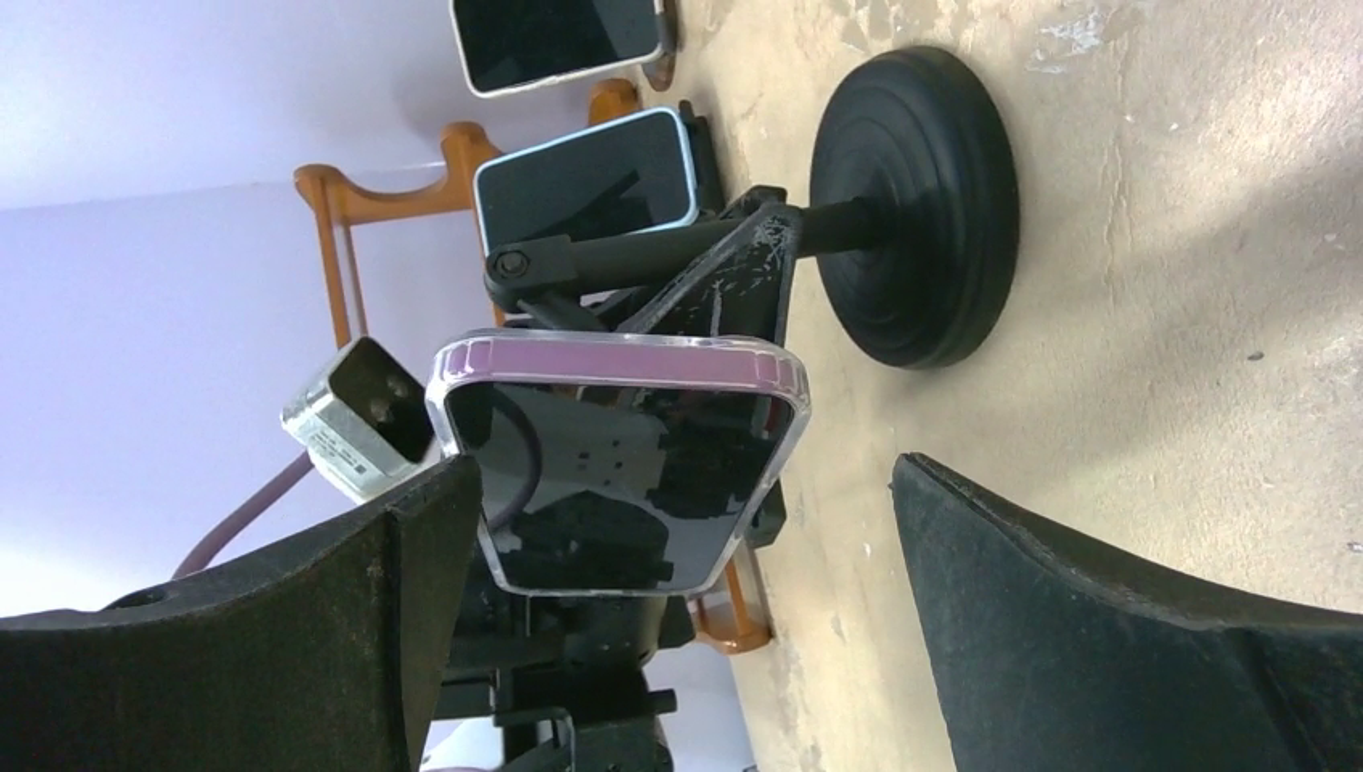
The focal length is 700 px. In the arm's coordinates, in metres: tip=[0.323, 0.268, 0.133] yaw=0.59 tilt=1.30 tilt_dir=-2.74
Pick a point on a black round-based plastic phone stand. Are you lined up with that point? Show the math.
Black round-based plastic phone stand: pixel (910, 145)
Spot straight below the gripper: (1145, 372)
Offset right in the picture ≈ -0.093 m
Offset up in the picture ≈ 0.025 m
Picture right, in the arm's axes = (cos(yaw), sin(yaw)) = (cos(0.59), sin(0.59)) = (0.831, 0.556)
Picture up, in the arm's axes = (-sin(yaw), cos(yaw)) = (-0.556, 0.831)
Move = offset right · picture right + offset up · picture up = -0.093 · (0.831, 0.556) + 0.025 · (-0.556, 0.831) = (-0.091, -0.031) m
Target = tip + move = (0.323, 0.268) + (-0.091, -0.031) = (0.232, 0.237) m
Distance to move = √((-0.091)² + (-0.031)²) = 0.096 m
Lined up (within 0.02 m)? 0.096 ≥ 0.02, so no
